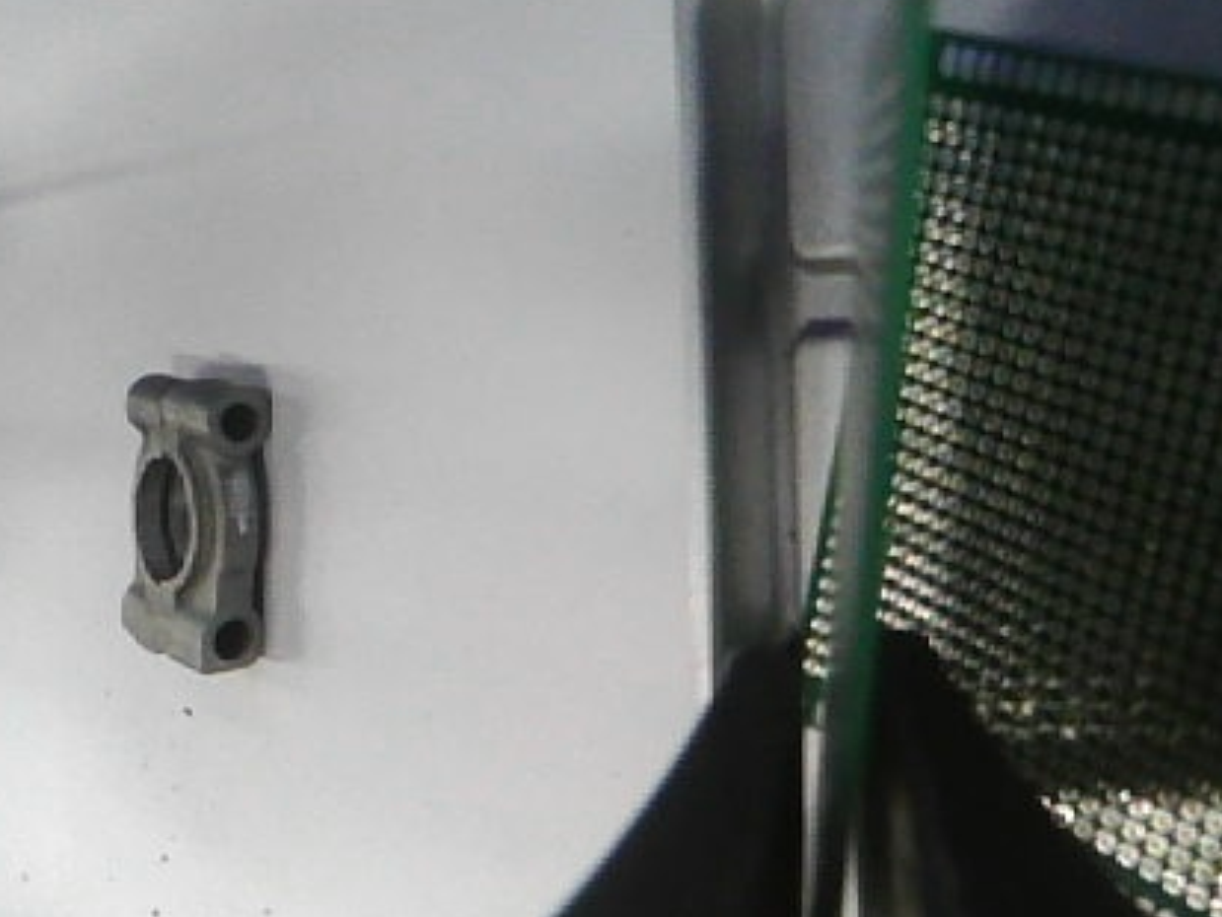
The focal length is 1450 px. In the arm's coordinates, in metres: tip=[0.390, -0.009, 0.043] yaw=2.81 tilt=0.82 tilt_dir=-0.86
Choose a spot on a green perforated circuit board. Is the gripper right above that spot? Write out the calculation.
Green perforated circuit board: pixel (1167, 445)
Spot straight below the gripper: (1101, 672)
Gap right in the picture ≈ 0.009 m
Gap up in the picture ≈ 0.023 m
Picture right, in the arm's axes = (cos(yaw), sin(yaw)) = (cos(2.81), sin(2.81)) = (-0.946, 0.326)
Picture up, in the arm's axes = (-sin(yaw), cos(yaw)) = (-0.326, -0.946)
Move = gap right · picture right + gap up · picture up = 0.009 · (-0.946, 0.326) + 0.023 · (-0.326, -0.946) = (-0.016, -0.019) m
Goal = tip + move = (0.390, -0.009) + (-0.016, -0.019) = (0.374, -0.028) m
Distance to move = √((-0.016)² + (-0.019)²) = 0.025 m
Lined up (within 0.02 m)? 0.025 ≥ 0.02, so no
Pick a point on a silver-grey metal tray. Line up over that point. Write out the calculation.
Silver-grey metal tray: pixel (755, 119)
Spot straight below the gripper: (1101, 672)
Gap right in the picture ≈ -0.044 m
Gap up in the picture ≈ 0.061 m
Picture right, in the arm's axes = (cos(yaw), sin(yaw)) = (cos(2.81), sin(2.81)) = (-0.946, 0.326)
Picture up, in the arm's axes = (-sin(yaw), cos(yaw)) = (-0.326, -0.946)
Move = gap right · picture right + gap up · picture up = -0.044 · (-0.946, 0.326) + 0.061 · (-0.326, -0.946) = (0.022, -0.072) m
Goal = tip + move = (0.390, -0.009) + (0.022, -0.072) = (0.412, -0.081) m
Distance to move = √(0.022² + (-0.072)²) = 0.075 m
Lined up before the move (within 0.02 m)? 0.075 ≥ 0.02, so no
